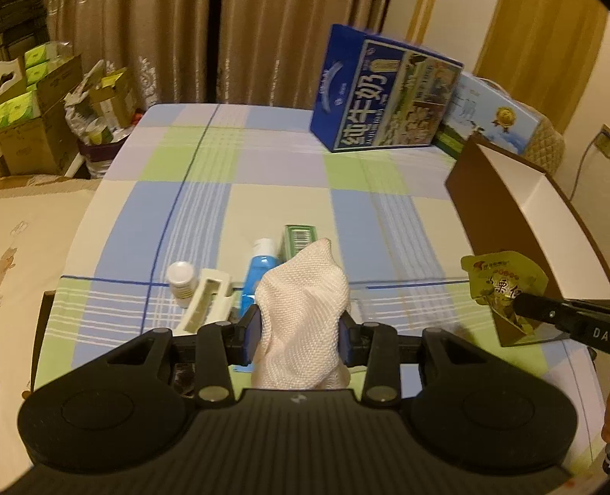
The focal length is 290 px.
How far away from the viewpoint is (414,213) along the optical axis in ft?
1.42

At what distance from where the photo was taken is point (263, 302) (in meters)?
0.14

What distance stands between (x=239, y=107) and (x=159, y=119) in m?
0.17

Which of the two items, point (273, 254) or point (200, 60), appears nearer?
point (273, 254)

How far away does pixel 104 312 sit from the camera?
242mm

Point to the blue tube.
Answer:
(259, 274)

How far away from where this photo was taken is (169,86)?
1235 millimetres

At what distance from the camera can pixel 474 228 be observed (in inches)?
15.95

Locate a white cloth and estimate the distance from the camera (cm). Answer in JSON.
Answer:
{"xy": [305, 298], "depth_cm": 14.1}

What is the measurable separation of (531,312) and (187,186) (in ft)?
1.38

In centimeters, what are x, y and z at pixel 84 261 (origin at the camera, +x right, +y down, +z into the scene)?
(-26.3, 1.8, 27.0)

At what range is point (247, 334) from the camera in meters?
0.11

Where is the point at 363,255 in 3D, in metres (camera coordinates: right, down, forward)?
(0.074, 0.010, 0.358)

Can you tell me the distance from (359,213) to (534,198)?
455 mm

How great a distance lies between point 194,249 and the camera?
0.32 metres

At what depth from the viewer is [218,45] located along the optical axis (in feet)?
3.70

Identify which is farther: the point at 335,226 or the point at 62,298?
the point at 335,226

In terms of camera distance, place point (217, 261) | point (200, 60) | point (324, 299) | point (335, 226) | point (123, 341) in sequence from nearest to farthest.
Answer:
point (324, 299) → point (123, 341) → point (217, 261) → point (335, 226) → point (200, 60)

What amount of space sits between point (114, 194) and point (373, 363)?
0.41 m
